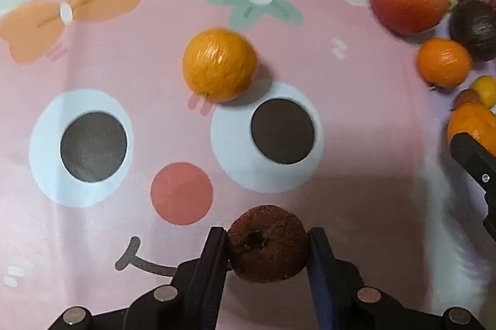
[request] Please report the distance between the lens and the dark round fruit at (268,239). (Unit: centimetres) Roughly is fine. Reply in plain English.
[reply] Relative to the camera, the dark round fruit at (268,239) sits at a depth of 10 cm.
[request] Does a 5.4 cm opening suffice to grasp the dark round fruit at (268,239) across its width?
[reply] yes
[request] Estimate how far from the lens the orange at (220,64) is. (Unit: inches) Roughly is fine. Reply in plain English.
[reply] From the lens, the orange at (220,64) is about 6 in away.
